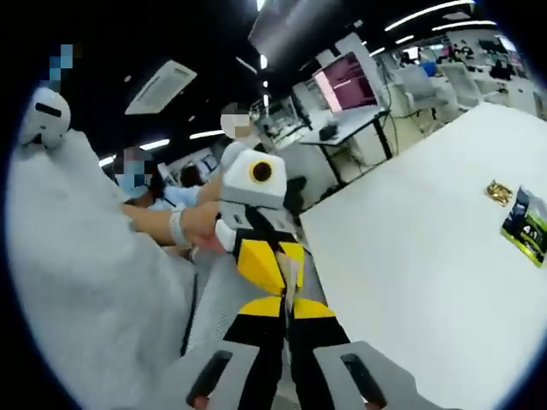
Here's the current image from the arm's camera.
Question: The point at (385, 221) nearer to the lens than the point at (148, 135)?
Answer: Yep.

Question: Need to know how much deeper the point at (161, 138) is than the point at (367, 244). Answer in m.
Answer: ~3.13 m.

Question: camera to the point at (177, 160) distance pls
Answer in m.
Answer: ~4.91 m.

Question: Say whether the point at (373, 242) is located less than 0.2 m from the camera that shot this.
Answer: Nope.

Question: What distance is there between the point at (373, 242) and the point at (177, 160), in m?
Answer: ~6.15 m.

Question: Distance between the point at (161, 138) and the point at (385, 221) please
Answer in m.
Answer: ~4.90 m.

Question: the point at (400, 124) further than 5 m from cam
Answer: Nope.

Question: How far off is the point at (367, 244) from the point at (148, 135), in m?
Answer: ~4.40 m.

